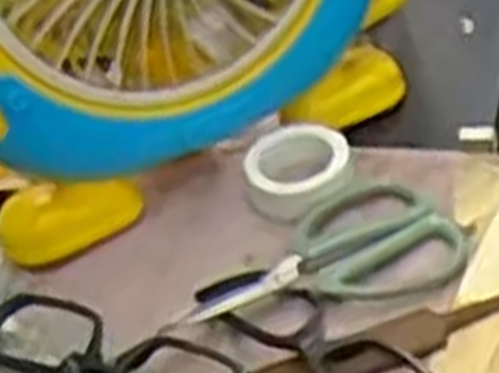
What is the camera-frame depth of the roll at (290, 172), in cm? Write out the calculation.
Opposite edges: (241, 169), (350, 169)
Actual span across the line of sight: about 5.5 cm
Apparent span = 350 - 241 = 109 px
Focal length: about 1320 px
Depth = focal length * actual span / apparent span = 1320 * 5.5 / 109 = 66.6 cm
